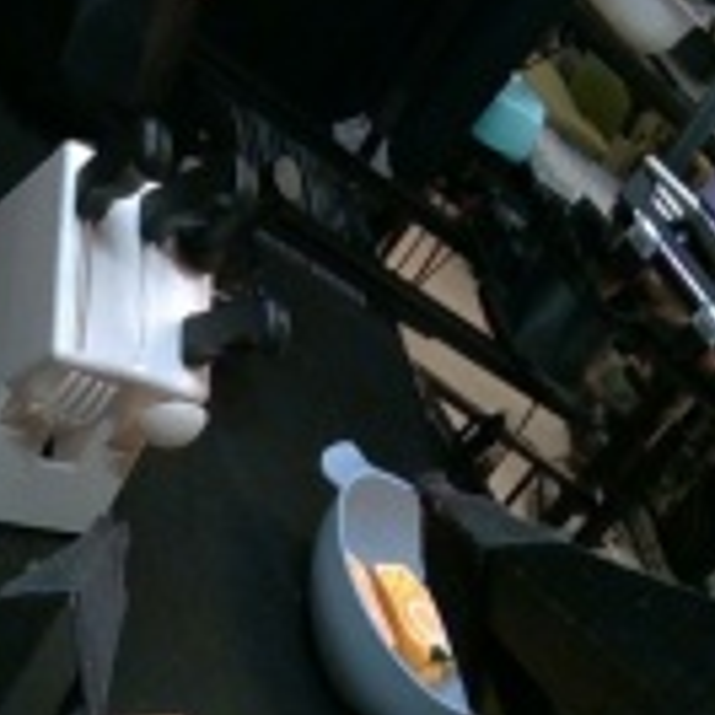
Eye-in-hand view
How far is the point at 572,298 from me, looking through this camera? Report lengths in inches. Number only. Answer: 34.7
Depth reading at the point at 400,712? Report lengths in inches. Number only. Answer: 15.8
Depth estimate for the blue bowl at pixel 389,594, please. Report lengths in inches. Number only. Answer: 17.7
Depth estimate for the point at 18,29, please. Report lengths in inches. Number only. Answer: 20.3
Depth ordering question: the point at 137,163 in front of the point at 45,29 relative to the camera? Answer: Yes
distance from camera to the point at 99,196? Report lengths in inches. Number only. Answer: 11.0
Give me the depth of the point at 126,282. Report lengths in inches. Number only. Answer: 11.7
